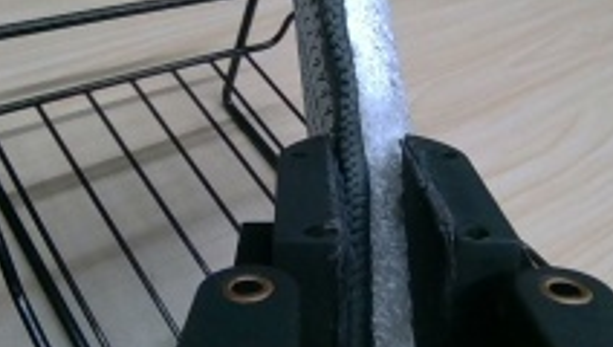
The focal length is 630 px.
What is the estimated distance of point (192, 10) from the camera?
0.324 meters

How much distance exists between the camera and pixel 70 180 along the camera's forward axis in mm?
239

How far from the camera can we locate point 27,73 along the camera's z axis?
0.866ft

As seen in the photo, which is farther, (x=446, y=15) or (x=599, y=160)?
(x=446, y=15)

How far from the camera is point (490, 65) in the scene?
1.237 feet

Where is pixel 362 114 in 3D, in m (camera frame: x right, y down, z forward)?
(0.010, -0.011, 0.114)

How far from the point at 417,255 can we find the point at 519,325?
2.4 cm

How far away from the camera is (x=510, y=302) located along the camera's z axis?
0.073m

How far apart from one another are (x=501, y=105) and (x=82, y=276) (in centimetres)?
24.4

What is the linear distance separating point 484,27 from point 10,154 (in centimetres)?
29.5

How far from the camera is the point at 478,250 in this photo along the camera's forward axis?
0.077 m

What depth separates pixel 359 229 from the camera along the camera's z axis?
97mm

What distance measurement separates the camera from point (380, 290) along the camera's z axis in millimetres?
93

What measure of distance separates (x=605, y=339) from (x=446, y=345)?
0.022 metres

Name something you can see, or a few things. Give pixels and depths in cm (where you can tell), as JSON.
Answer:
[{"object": "insole", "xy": [348, 18], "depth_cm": 12.8}, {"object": "wire basket", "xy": [91, 134]}]

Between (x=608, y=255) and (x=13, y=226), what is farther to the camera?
(x=608, y=255)

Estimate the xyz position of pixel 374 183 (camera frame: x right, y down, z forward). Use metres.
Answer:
(0.011, 0.002, 0.104)

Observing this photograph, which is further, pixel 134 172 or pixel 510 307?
pixel 134 172
